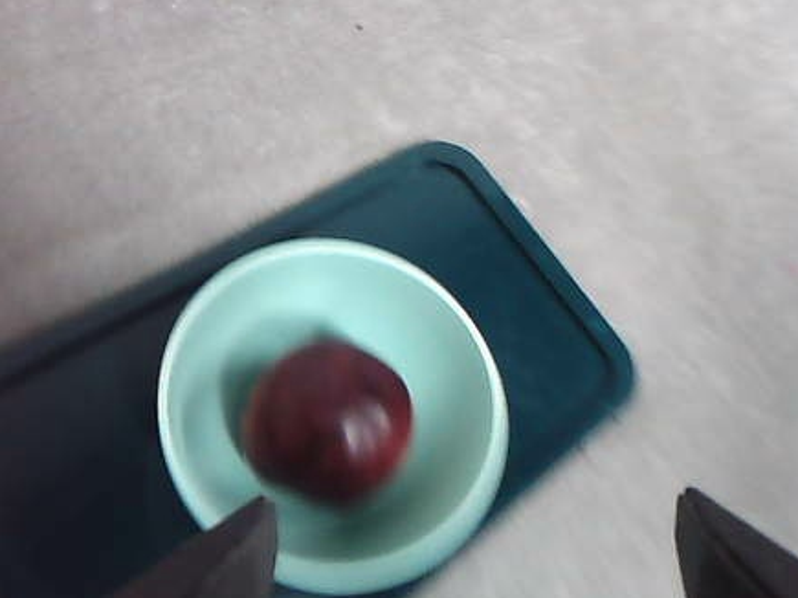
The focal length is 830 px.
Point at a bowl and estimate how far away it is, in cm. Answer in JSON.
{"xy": [452, 408], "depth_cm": 32.7}
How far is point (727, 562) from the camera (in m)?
0.099
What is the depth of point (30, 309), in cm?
32.2
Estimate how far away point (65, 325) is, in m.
0.319
